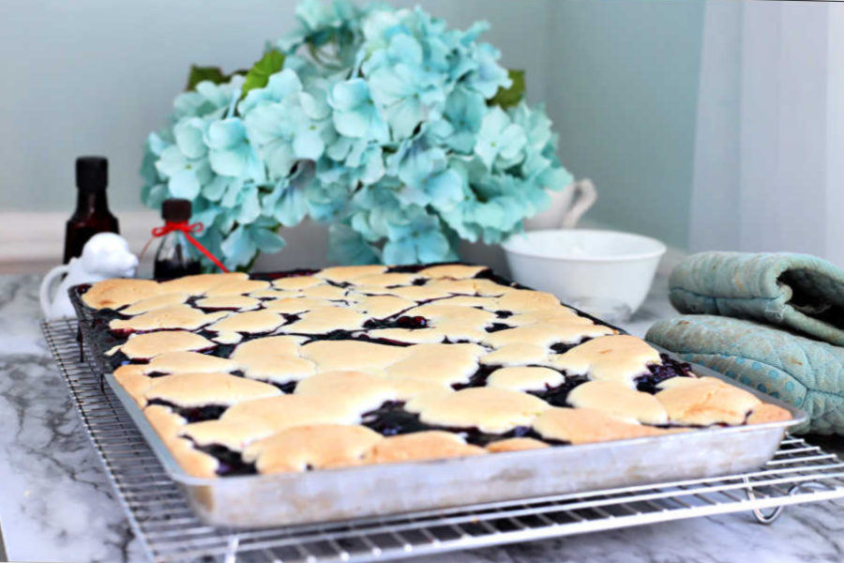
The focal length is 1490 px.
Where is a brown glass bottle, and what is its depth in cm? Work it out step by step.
Location: (89, 205)
Opposite edges: (80, 255), (97, 157)
Size in pixels = √((97 − 80)² + (255 − 157)²) = 99 px
Real size ≈ 8.6 cm
Depth = focal length × real size / size in pixels = 1490 × 8.6 / 99 = 129.4 cm
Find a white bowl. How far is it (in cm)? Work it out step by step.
Location: (586, 266)
Opposite edges: (505, 253), (652, 276)
Size in pixels = √((652 − 505)² + (276 − 253)²) = 149 px
Real size ≈ 12.3 cm
Depth = focal length × real size / size in pixels = 1490 × 12.3 / 149 = 123.0 cm
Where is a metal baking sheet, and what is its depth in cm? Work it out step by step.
Location: (462, 474)
Opposite edges: (181, 485), (777, 446)
Size in pixels = √((777 − 181)² + (485 − 446)²) = 597 px
Real size ≈ 32.1 cm
Depth = focal length × real size / size in pixels = 1490 × 32.1 / 597 = 80.1 cm
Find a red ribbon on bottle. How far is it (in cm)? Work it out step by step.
Location: (188, 235)
Opposite edges: (156, 227), (228, 270)
Size in pixels = √((228 − 156)² + (270 − 227)²) = 84 px
Real size ≈ 6.7 cm
Depth = focal length × real size / size in pixels = 1490 × 6.7 / 84 = 118.8 cm
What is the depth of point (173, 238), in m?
1.192
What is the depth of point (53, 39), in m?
1.540
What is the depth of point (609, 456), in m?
0.814
